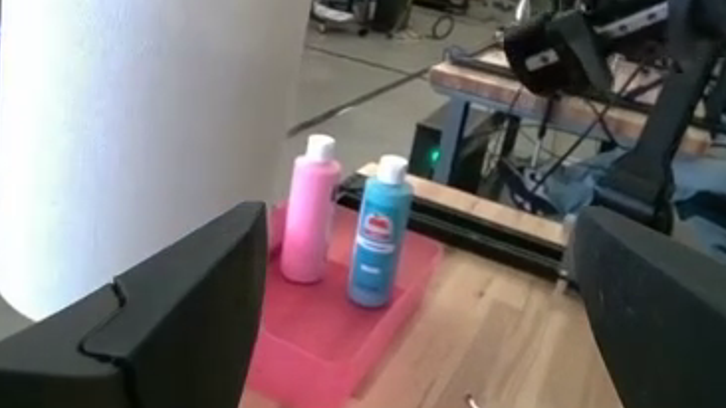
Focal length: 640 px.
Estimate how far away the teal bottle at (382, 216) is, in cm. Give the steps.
Actual size ≈ 16.6 cm
Opposite edges: (367, 305), (394, 155)
Size in the image = sqrt((394 - 367)^2 + (305 - 155)^2) = 152 px
Distance = focal length * actual size / size in the image = 640 * 16.6 / 152 = 69.9 cm
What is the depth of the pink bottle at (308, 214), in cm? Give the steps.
Actual size ≈ 16.7 cm
Opposite edges: (299, 281), (320, 136)
Size in the image = sqrt((320 - 299)^2 + (281 - 136)^2) = 147 px
Distance = focal length * actual size / size in the image = 640 * 16.7 / 147 = 72.7 cm
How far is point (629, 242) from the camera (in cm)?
8.8
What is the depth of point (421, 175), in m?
2.444
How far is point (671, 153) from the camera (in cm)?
74.8
